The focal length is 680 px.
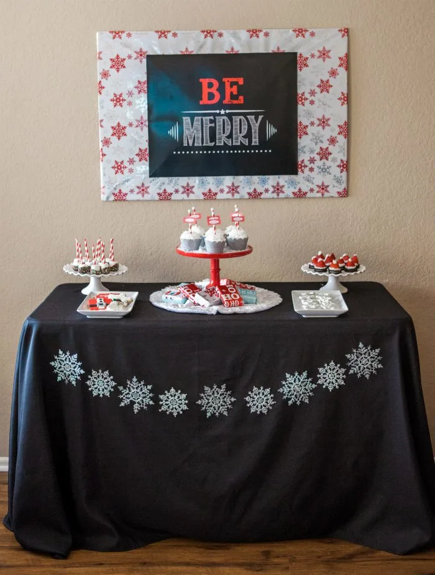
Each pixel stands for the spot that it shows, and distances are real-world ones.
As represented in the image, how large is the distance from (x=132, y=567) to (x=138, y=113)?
160 centimetres

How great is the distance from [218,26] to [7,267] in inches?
48.8

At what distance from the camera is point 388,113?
8.36ft

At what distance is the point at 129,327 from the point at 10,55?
1.17 meters

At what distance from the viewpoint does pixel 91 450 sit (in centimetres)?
226

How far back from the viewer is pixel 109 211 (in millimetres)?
2646

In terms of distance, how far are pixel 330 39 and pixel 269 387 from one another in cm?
130

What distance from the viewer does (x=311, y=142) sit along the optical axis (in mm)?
2568

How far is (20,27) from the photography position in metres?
2.51

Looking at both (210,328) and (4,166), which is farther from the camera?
(4,166)

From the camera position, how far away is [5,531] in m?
2.39

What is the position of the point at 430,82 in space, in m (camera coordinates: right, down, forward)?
(0.79, -0.76, 2.52)

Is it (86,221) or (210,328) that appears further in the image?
(86,221)

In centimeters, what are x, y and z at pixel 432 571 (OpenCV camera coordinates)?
(68, 90, 215)

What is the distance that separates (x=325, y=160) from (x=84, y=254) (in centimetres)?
100

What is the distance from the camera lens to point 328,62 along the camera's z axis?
251cm

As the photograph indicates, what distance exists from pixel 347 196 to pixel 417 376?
0.80 metres

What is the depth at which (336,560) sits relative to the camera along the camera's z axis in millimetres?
2215

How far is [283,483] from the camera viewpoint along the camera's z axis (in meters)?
2.25

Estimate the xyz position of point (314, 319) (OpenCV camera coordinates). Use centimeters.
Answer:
(31, 10, 218)

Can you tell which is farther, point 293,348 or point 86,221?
point 86,221
